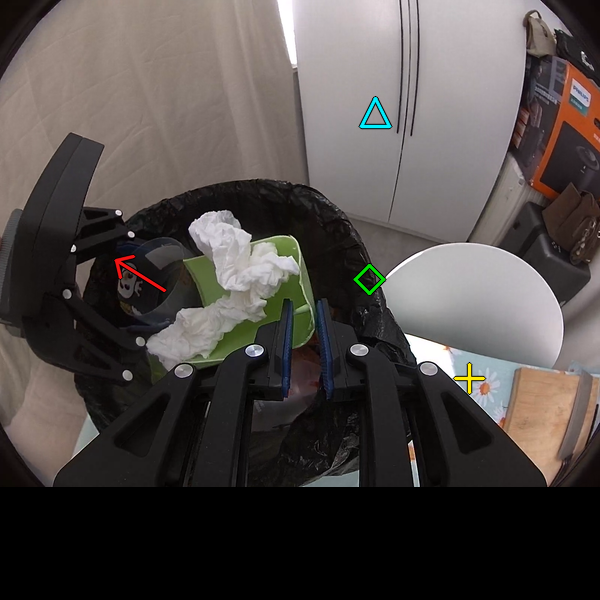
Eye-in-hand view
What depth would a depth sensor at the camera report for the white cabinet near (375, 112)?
Somewhere near 847 millimeters.
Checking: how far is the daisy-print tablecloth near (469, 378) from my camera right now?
207 millimeters or so.
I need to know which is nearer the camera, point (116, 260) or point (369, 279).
Looks like point (369, 279).
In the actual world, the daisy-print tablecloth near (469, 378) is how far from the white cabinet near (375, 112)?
Roughly 1008 millimeters.
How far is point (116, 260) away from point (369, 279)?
It comes to 216 millimeters.
